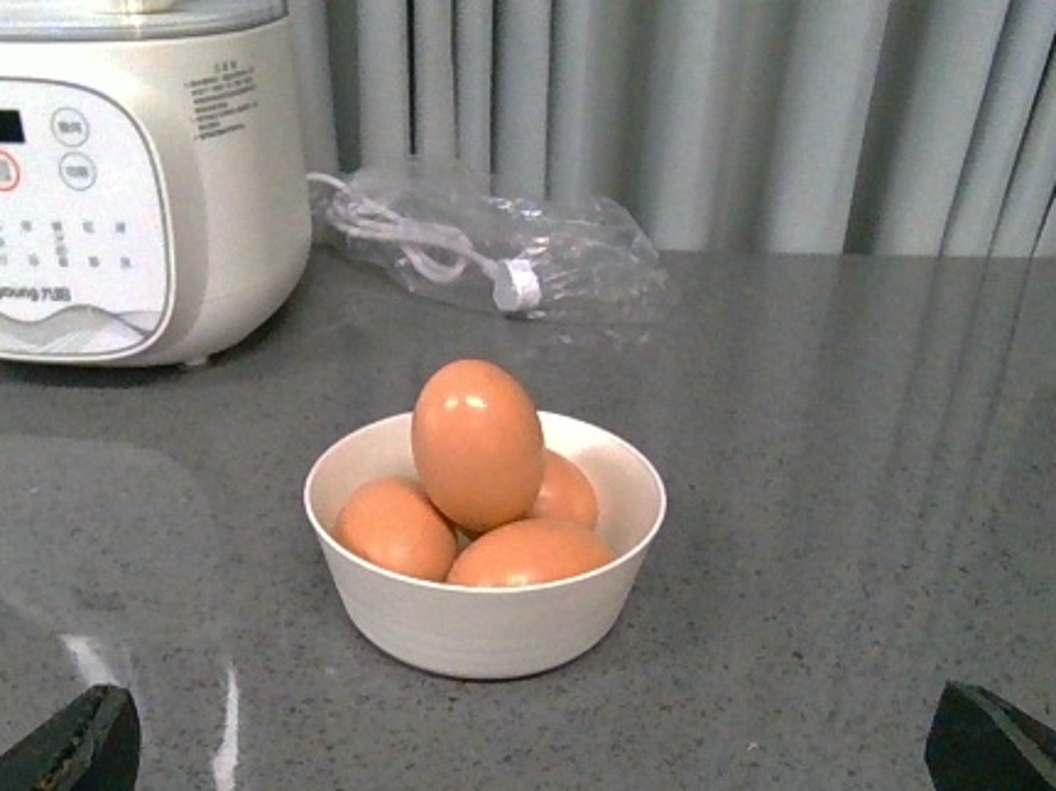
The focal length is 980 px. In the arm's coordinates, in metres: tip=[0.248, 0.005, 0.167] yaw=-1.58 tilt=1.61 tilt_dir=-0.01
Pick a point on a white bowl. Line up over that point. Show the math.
White bowl: at (452, 630)
Spot straight below the gripper: below the picture
Offset right in the picture ≈ -0.007 m
Offset up in the picture ≈ 0.160 m
Picture right, in the arm's axes = (cos(yaw), sin(yaw)) = (cos(-1.58), sin(-1.58)) = (-0.009, -1.000)
Picture up, in the arm's axes = (-sin(yaw), cos(yaw)) = (1.000, -0.009)
Move = offset right × picture right + offset up × picture up = -0.007 × (-0.009, -1.000) + 0.160 × (1.000, -0.009) = (0.160, 0.006) m
New position = tip + move = (0.248, 0.005) + (0.160, 0.006) = (0.408, 0.011) m
Length of the move = √(0.160² + 0.006²) = 0.160 m
Already lined up (within 0.02 m)? 0.160 ≥ 0.02, so no
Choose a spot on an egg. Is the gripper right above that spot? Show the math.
Egg: at (474, 419)
Spot straight below the gripper: below the picture
Offset right in the picture ≈ 0.000 m
Offset up in the picture ≈ 0.200 m
Picture right, in the arm's axes = (cos(yaw), sin(yaw)) = (cos(-1.58), sin(-1.58)) = (-0.009, -1.000)
Picture up, in the arm's axes = (-sin(yaw), cos(yaw)) = (1.000, -0.009)
Move = offset right × picture right + offset up × picture up = 0.000 × (-0.009, -1.000) + 0.200 × (1.000, -0.009) = (0.200, -0.002) m
New position = tip + move = (0.248, 0.005) + (0.200, -0.002) = (0.448, 0.003) m
Length of the move = √(0.200² + (-0.002)²) = 0.200 m
Lined up (within 0.02 m)? 0.200 ≥ 0.02, so no
